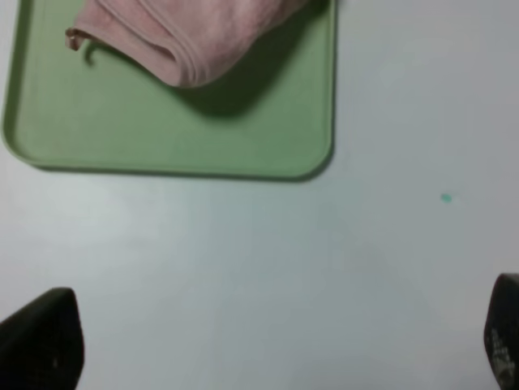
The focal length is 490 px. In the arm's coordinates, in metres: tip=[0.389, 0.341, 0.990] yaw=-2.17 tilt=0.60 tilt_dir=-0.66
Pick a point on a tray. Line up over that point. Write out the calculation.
Tray: at (87, 110)
Where the gripper would land: (255, 301)
Gap right in the picture ≈ -0.136 m
Gap up in the picture ≈ 0.155 m
Picture right, in the arm's axes = (cos(yaw), sin(yaw)) = (cos(-2.17), sin(-2.17)) = (-0.564, -0.826)
Picture up, in the arm's axes = (-sin(yaw), cos(yaw)) = (0.826, -0.564)
Move = gap right × picture right + gap up × picture up = -0.136 × (-0.564, -0.826) + 0.155 × (0.826, -0.564) = (0.205, 0.025) m
Goal = tip + move = (0.389, 0.341) + (0.205, 0.025) = (0.594, 0.366) m
Length of the move = √(0.205² + 0.025²) = 0.207 m
Lined up before the move (within 0.02 m)? 0.207 ≥ 0.02, so no
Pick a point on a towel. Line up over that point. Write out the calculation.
Towel: at (188, 42)
Where the gripper would land: (255, 301)
Gap right in the picture ≈ -0.046 m
Gap up in the picture ≈ 0.177 m
Picture right, in the arm's axes = (cos(yaw), sin(yaw)) = (cos(-2.17), sin(-2.17)) = (-0.564, -0.826)
Picture up, in the arm's axes = (-sin(yaw), cos(yaw)) = (0.826, -0.564)
Move = gap right × picture right + gap up × picture up = -0.046 × (-0.564, -0.826) + 0.177 × (0.826, -0.564) = (0.172, -0.062) m
Goal = tip + move = (0.389, 0.341) + (0.172, -0.062) = (0.561, 0.279) m
Length of the move = √(0.172² + (-0.062)²) = 0.183 m
Lined up before the move (within 0.02 m)? 0.183 ≥ 0.02, so no
